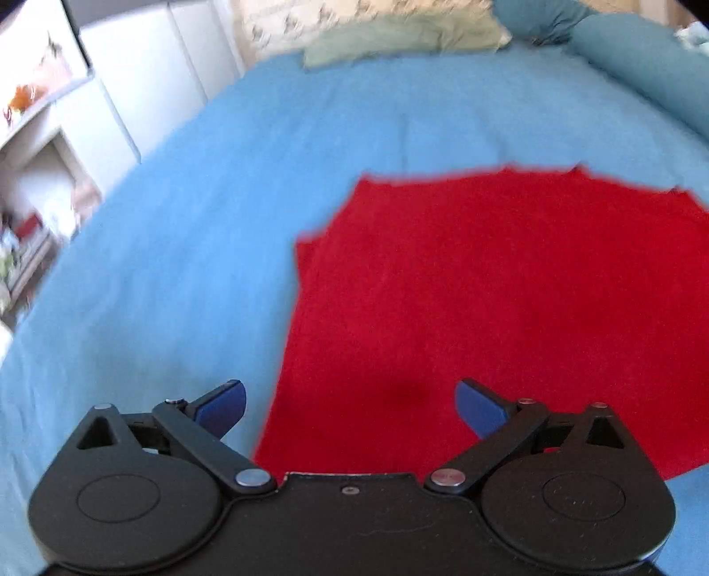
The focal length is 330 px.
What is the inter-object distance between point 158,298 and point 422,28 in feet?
3.324

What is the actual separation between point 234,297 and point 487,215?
23.1 centimetres

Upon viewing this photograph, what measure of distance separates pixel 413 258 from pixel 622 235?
8.01 inches

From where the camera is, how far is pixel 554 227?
0.793 ft

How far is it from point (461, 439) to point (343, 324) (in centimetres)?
10.8

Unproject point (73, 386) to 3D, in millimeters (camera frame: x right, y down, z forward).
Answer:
(-285, 79, 240)

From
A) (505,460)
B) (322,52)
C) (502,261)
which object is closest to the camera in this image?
(505,460)

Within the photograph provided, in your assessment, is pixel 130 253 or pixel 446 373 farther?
pixel 130 253

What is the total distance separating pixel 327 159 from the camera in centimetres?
38.8

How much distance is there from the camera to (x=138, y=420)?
83mm

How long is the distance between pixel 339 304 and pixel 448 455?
0.127 metres

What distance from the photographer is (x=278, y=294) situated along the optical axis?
263 millimetres

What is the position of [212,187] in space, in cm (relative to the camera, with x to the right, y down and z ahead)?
(-19.3, -16.8, 40.9)

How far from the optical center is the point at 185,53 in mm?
854

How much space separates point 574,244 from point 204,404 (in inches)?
11.01

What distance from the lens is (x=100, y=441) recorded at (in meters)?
0.071

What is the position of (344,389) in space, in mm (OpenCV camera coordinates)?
(-4, 49, 195)

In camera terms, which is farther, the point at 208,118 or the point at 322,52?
the point at 322,52

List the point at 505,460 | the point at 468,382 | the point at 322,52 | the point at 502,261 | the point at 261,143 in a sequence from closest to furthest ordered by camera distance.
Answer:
the point at 505,460, the point at 468,382, the point at 502,261, the point at 261,143, the point at 322,52

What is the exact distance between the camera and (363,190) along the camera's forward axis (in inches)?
12.62

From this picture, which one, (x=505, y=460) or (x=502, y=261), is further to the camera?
(x=502, y=261)

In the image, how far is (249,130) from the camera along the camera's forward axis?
53.1 centimetres

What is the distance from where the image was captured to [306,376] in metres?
0.204
